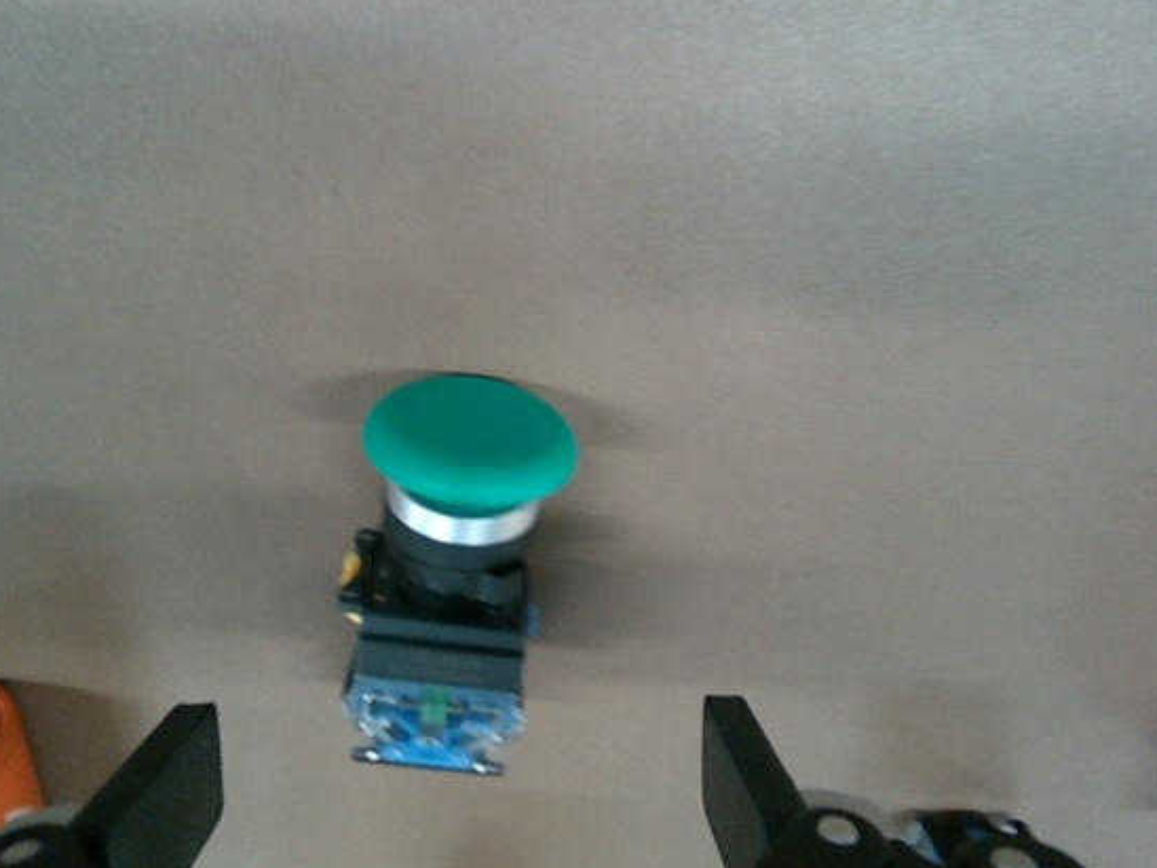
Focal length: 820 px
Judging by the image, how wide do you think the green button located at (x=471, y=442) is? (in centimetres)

To fit around the green button located at (x=471, y=442), the fingers should spread 3.8 cm.

